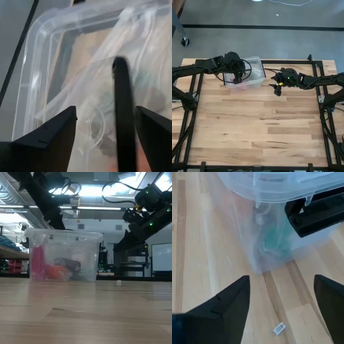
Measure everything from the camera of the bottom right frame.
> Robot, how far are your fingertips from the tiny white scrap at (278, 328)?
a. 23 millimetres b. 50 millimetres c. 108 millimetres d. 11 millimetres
c
